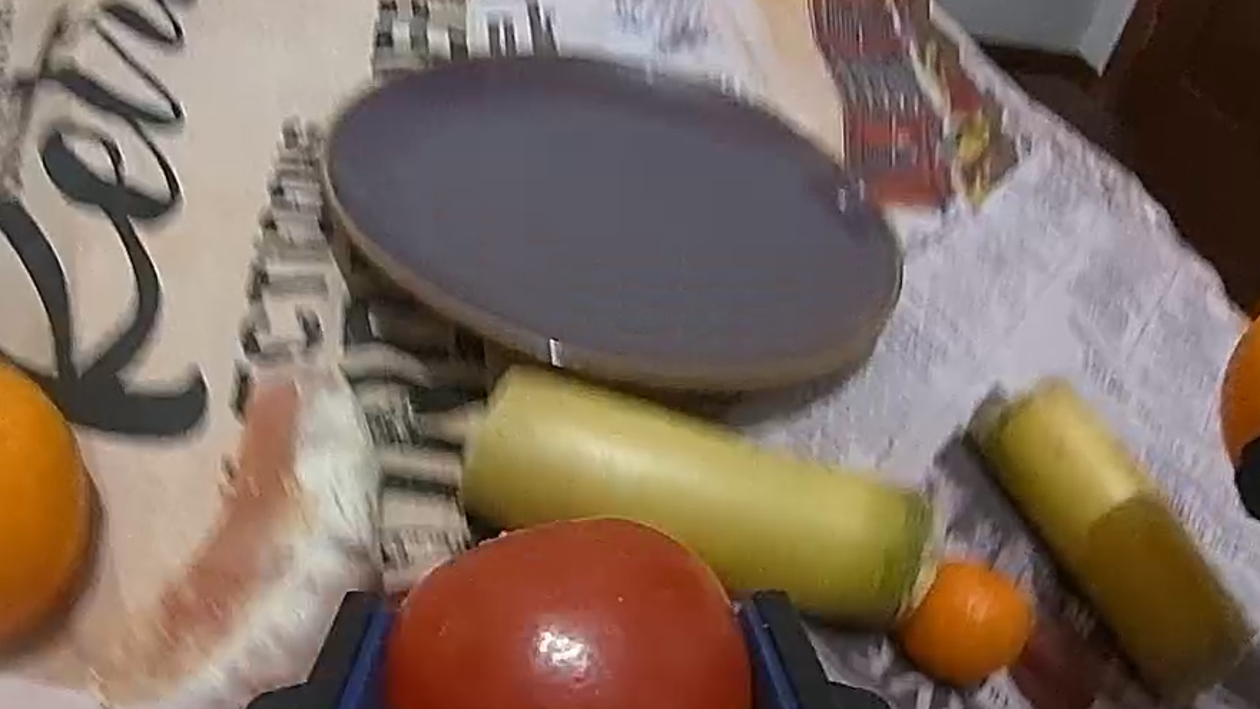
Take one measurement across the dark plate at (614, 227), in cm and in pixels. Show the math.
Physical size ≈ 18.8 cm
Edges: (324, 146), (897, 298)
Size in pixels = √((897 − 324)² + (298 − 146)²) = 593 px
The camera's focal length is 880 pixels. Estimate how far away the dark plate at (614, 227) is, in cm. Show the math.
Distance from the camera = focal length × physical size / size in pixels = 880 × 18.8 / 593 = 27.9 cm
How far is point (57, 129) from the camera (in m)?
0.26
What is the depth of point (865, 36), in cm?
42.8
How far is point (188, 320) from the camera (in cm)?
23.1
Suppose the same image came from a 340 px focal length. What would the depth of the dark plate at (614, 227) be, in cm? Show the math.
Distance from the camera = focal length × physical size / size in pixels = 340 × 18.8 / 593 = 10.8 cm
